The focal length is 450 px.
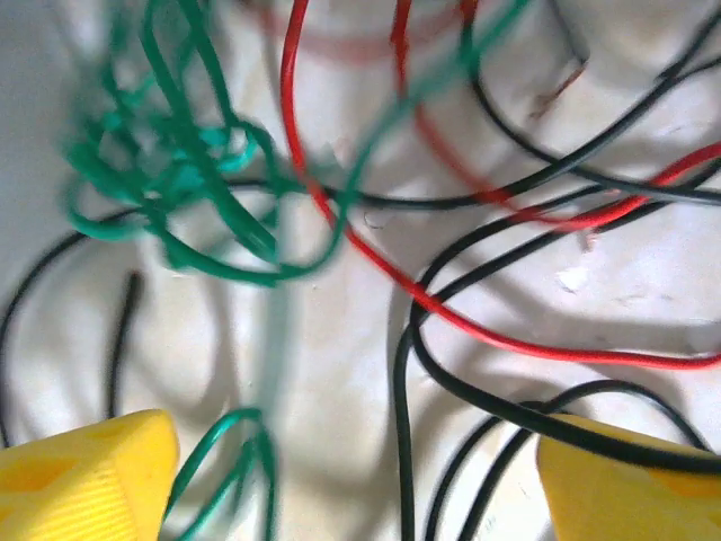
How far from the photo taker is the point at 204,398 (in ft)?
0.363

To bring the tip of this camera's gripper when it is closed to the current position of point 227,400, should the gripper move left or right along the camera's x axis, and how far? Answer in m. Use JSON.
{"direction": "left", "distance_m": 0.032}

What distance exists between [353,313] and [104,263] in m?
0.064

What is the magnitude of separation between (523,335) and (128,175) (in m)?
0.109

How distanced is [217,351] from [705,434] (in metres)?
0.135

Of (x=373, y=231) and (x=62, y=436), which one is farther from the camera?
(x=373, y=231)

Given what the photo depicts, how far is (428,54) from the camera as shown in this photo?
0.120 meters

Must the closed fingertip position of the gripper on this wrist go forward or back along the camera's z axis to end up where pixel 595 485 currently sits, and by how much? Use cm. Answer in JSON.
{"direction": "back", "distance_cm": 2.0}

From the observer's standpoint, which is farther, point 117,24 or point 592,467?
point 117,24

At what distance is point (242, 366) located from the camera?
0.367 ft

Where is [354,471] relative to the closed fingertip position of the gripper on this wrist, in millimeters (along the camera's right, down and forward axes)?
(0, 16, 19)

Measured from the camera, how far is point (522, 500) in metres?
0.116

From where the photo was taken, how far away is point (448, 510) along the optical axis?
0.377 ft

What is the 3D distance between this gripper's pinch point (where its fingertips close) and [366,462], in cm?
2.4

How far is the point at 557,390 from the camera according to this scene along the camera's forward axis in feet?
0.390

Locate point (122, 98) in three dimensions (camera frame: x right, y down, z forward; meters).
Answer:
(-0.058, -0.044, 0.110)

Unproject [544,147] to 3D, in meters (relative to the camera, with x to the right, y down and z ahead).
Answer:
(0.053, -0.035, 0.122)

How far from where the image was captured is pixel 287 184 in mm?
114

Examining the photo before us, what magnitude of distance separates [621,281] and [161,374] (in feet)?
0.410

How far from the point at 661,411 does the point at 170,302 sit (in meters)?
0.134

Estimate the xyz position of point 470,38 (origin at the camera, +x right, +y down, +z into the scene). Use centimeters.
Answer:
(3.2, -6.5, 12.1)

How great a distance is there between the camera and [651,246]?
0.123 metres

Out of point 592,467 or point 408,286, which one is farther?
point 408,286

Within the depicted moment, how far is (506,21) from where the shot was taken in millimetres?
122

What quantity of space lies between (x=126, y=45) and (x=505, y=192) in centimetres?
10.6
